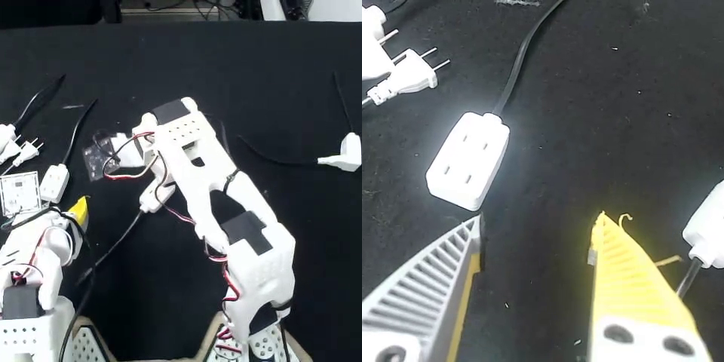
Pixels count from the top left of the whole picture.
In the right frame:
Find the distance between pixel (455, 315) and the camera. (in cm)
The depth is 9cm.
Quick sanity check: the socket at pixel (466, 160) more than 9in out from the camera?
no
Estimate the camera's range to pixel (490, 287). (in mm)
The camera is 171mm from pixel (490, 287).
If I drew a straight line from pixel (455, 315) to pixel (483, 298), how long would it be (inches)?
My estimate is 3in.
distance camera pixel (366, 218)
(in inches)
I'd estimate 7in.
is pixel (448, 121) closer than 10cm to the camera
no
